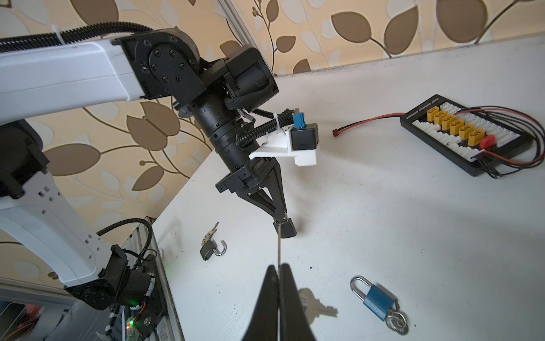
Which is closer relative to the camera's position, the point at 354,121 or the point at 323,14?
the point at 354,121

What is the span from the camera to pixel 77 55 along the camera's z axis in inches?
7.41

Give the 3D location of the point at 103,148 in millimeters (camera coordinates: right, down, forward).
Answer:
(-542, -49, 586)

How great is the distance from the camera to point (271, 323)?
0.06m

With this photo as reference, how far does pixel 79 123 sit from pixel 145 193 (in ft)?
0.87

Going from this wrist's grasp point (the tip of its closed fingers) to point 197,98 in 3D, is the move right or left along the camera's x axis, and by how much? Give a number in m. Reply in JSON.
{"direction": "left", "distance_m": 0.103}

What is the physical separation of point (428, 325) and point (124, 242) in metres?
0.85

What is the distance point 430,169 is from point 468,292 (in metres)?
0.15

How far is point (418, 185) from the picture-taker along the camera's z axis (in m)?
0.28

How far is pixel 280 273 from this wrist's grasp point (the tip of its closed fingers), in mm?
12

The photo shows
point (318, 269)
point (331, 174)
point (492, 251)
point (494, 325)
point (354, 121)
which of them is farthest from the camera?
point (354, 121)

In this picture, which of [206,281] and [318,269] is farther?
[206,281]

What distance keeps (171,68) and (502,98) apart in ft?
1.49

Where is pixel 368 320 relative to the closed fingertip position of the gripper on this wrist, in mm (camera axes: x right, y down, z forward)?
(104, 118, 128)

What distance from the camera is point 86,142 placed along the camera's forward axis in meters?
0.56

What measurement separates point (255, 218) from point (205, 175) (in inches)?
12.65

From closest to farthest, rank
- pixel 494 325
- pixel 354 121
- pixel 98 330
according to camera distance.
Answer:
1. pixel 494 325
2. pixel 354 121
3. pixel 98 330

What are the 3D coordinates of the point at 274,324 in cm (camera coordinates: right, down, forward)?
(-0.2, 4.7, 6.1)

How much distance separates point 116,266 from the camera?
0.39 m

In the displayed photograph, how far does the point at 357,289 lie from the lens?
0.24 meters

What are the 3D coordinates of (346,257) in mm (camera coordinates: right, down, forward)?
(95, 123, 273)

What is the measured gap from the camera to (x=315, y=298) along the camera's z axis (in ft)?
0.87

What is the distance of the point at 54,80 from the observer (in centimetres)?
19.3

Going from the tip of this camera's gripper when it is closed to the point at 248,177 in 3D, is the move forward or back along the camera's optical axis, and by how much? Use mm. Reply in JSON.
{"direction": "forward", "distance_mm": 148}

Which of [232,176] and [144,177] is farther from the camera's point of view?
[144,177]

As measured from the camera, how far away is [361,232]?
281mm

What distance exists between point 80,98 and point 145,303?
414 millimetres
